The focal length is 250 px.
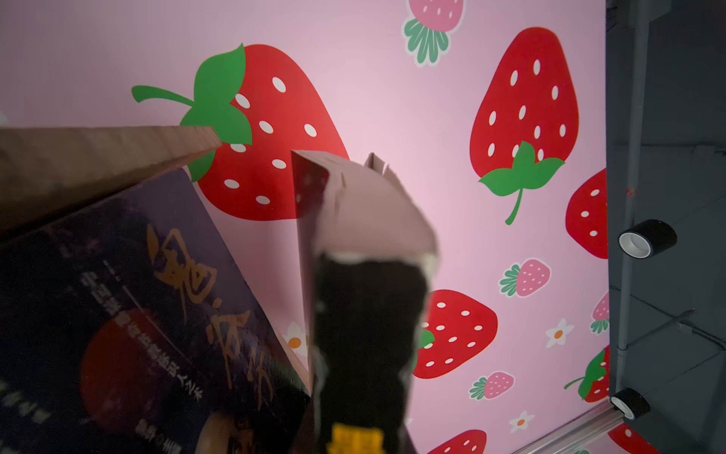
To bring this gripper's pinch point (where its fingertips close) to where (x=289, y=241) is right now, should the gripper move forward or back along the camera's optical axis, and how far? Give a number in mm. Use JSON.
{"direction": "forward", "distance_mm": 221}

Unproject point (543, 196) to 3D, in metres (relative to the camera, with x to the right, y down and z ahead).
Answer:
(0.280, -0.055, 0.374)

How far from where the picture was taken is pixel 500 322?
0.44m

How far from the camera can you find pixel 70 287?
7.0 centimetres

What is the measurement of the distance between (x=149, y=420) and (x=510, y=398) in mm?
622

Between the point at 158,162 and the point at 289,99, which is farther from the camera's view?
the point at 289,99

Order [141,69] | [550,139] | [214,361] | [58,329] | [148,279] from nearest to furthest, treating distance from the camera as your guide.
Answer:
[58,329] → [148,279] → [214,361] → [141,69] → [550,139]

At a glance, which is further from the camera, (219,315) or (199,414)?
(219,315)

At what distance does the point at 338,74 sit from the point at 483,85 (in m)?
0.18

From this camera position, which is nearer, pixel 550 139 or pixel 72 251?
pixel 72 251

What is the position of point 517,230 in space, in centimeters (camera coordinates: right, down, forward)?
(24.7, -0.7, 38.4)

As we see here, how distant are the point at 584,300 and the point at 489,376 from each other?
216mm

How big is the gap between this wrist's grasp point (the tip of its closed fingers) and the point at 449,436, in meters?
0.56

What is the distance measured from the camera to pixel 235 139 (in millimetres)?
269

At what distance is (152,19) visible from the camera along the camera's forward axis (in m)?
0.23

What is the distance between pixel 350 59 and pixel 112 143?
0.25 meters

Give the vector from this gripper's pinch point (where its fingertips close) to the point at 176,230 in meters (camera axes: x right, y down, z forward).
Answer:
(-0.084, -0.053, 0.025)

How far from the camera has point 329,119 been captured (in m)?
0.28

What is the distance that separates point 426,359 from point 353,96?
0.39 meters

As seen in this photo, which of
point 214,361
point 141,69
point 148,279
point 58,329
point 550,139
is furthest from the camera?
point 550,139

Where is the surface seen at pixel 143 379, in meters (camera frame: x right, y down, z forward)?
(-0.069, 0.044, 0.083)

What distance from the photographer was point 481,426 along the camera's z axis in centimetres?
51.9

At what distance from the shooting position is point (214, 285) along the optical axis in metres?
0.13

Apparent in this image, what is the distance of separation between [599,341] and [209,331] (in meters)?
0.70

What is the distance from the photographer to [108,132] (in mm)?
82

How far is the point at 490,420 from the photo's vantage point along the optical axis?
518 millimetres

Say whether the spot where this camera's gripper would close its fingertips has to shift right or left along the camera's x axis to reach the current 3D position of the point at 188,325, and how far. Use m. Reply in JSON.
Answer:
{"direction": "left", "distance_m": 0.071}
